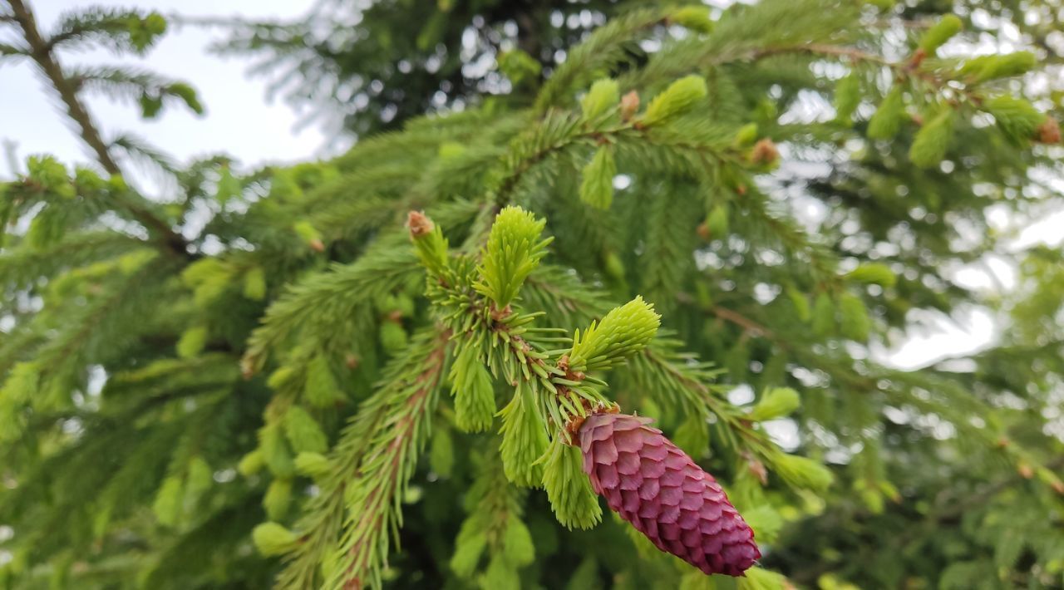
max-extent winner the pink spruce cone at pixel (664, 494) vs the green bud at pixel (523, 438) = pink spruce cone
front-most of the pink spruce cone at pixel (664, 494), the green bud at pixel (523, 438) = pink spruce cone
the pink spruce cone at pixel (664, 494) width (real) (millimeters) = 19
